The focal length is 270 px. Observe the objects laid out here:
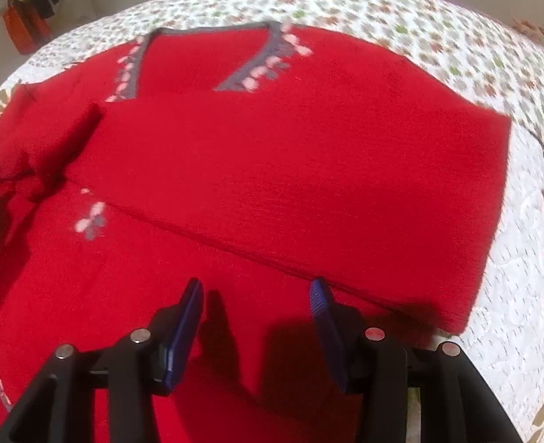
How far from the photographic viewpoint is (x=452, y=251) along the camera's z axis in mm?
122

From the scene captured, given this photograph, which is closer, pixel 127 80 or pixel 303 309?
pixel 303 309

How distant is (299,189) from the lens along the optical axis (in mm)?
150

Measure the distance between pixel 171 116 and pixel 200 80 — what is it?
43 millimetres

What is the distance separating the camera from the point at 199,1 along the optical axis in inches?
10.08

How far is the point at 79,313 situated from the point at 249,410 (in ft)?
0.432

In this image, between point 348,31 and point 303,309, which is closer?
point 303,309

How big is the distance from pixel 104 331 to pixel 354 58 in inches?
10.43

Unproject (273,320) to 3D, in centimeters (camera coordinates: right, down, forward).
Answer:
(0.1, 5.0, 13.0)

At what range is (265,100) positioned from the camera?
178 millimetres

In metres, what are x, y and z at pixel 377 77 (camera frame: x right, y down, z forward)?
(0.079, -0.104, 0.166)

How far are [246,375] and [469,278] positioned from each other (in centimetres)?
12.9

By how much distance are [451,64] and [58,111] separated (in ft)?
1.366

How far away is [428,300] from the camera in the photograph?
0.117 metres

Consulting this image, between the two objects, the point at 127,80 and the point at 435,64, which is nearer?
the point at 435,64

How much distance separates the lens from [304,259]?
0.137 metres

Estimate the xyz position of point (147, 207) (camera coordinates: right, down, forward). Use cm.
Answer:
(-8.2, -0.9, 16.4)

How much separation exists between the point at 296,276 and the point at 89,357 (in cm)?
10.3

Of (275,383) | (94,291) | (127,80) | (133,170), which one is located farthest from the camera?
(127,80)

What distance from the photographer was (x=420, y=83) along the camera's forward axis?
157mm

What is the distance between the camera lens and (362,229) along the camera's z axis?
0.137 m

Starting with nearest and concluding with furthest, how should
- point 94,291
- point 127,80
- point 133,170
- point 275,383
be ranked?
point 275,383 < point 94,291 < point 133,170 < point 127,80

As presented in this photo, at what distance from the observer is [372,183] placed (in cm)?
14.3
